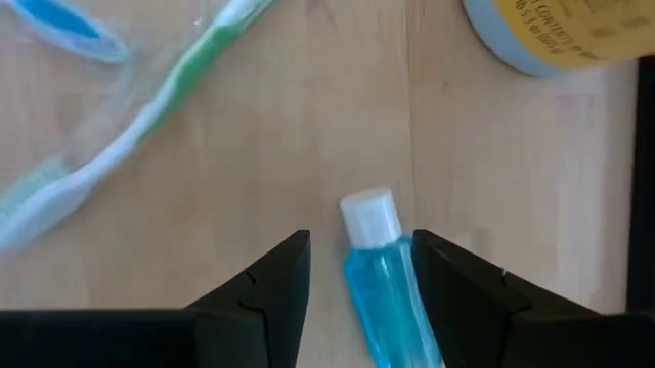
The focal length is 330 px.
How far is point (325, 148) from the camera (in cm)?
14.7
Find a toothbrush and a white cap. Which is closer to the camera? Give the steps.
Toothbrush: at (51, 193), depth ≈ 11.2 cm
White cap: at (369, 214), depth ≈ 14.0 cm
Comparison: 11.2 < 14.0
Closer: toothbrush
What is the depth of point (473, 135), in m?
0.17
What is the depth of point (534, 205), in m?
0.19
